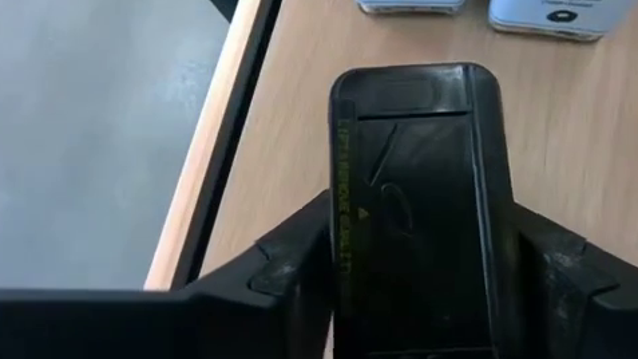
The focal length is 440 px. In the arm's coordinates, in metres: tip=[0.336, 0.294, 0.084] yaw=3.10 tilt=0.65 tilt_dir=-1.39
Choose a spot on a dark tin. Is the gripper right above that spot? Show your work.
Dark tin: pixel (415, 202)
Spot straight below the gripper: (409, 207)
Gap right in the picture ~ 0.003 m
Gap up in the picture ~ -0.002 m
Picture right, in the arm's axes = (cos(yaw), sin(yaw)) = (cos(3.10), sin(3.10)) = (-0.999, 0.042)
Picture up, in the arm's axes = (-sin(yaw), cos(yaw)) = (-0.042, -0.999)
Move = gap right * picture right + gap up * picture up = 0.003 * (-0.999, 0.042) + (-0.002) * (-0.042, -0.999) = (-0.003, 0.002) m
New position = tip + move = (0.336, 0.294) + (-0.003, 0.002) = (0.333, 0.296) m
Length of the move = sqrt((-0.003)**2 + 0.002**2) = 0.004 m
Lined up (within 0.02 m)? 0.004 < 0.02, so yes
